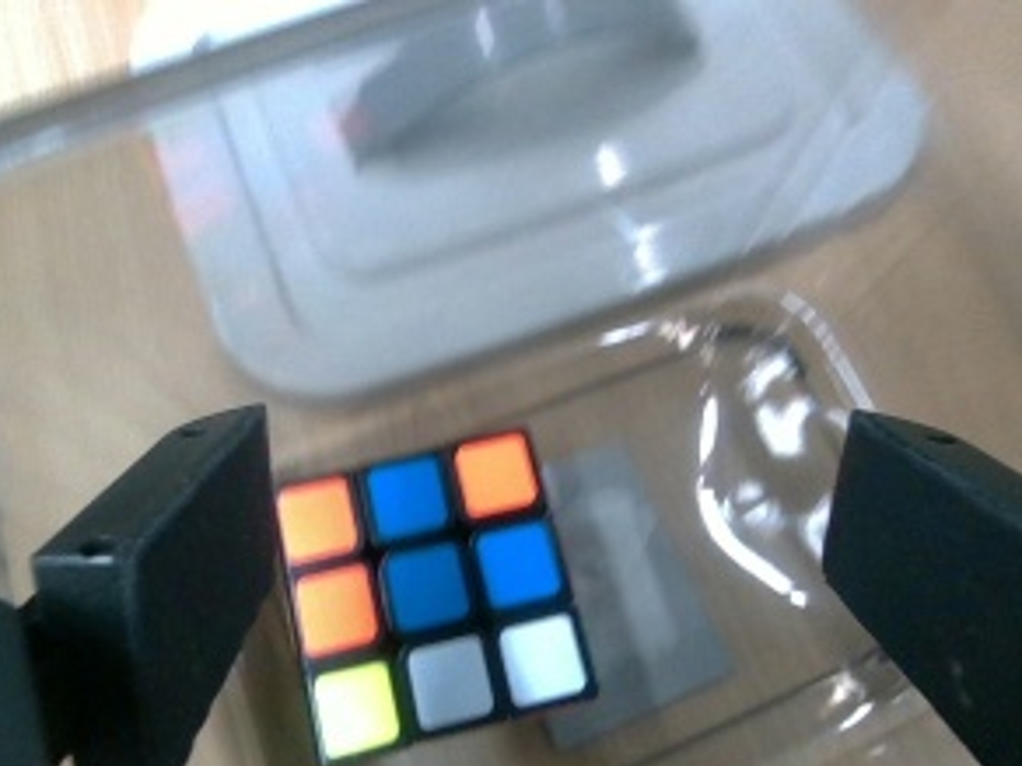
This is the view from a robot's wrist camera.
Question: would the colour-tiled puzzle cube @ [432, 589] be more than 4 in across
Answer: Nope.

Question: How far does the colour-tiled puzzle cube @ [432, 589] lie from the point of view of this shot? No need to be exact.
Answer: About 6 in.

